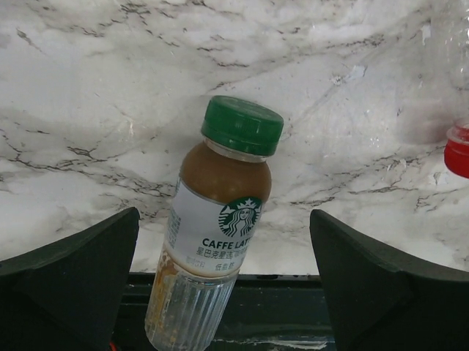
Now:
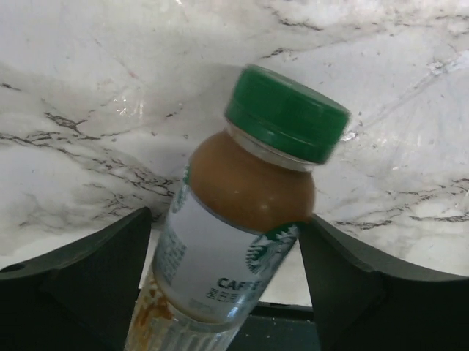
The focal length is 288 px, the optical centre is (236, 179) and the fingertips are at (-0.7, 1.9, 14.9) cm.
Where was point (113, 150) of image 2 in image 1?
[117, 167]
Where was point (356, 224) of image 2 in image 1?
[307, 203]
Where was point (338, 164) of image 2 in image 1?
[282, 158]
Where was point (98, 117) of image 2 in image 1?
[103, 145]
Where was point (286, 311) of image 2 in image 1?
[269, 280]
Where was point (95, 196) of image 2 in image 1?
[108, 202]
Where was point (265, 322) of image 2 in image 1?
[253, 291]
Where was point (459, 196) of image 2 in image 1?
[382, 171]
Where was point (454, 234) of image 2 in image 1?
[387, 202]
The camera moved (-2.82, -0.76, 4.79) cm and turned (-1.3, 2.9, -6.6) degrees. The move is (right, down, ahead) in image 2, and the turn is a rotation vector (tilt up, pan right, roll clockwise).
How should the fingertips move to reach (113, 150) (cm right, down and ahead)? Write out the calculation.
Same point in image 1: (117, 167)
Lens distortion: small, but the shift is too small to rely on once the turn is undone
Depth ~ 13.7 cm
Right of the camera = (x - centre x) * depth / focal length = (113 - 236) * 13.7 / 288 = -5.9 cm
Down from the camera = (y - centre y) * depth / focal length = (150 - 179) * 13.7 / 288 = -1.4 cm
Offset = (right, down, depth) - fingertips = (-5.9, -1.4, 13.7) - (-0.7, 1.9, 14.9) = (-5.2, -3.3, -1.2) cm
If I closed now, would that point be between the fingertips? no
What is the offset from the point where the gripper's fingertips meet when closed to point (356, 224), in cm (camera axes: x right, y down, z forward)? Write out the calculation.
Same point in image 1: (307, 203)
Lens distortion: small
With the camera's turn undone = (307, 203) rotated by (1.3, -2.9, 6.6) degrees = (289, 203)
Parallax in x = 289 - 356 = -67 px
Pixels from centre = 289 - 236 = 53 px
Depth = (focal length * move right - pixels from centre * move ahead) / parallax = (288 * (-2.82) - 53 * 4.79) / (-67) = (-812.16 - 253.87) / (-67) = -1066.03 / (-67) = 15.9 cm
Right of the camera = (x - centre x) * depth / focal length = (356 - 236) * 15.9 / 288 = 6.6 cm
Down from the camera = (y - centre y) * depth / focal length = (224 - 179) * 15.9 / 288 = 2.5 cm
Offset = (right, down, depth) - fingertips = (6.6, 2.5, 15.9) - (-0.7, 1.9, 14.9) = (7.3, 0.6, 1.0) cm
If I closed now, would that point be between the fingertips? no
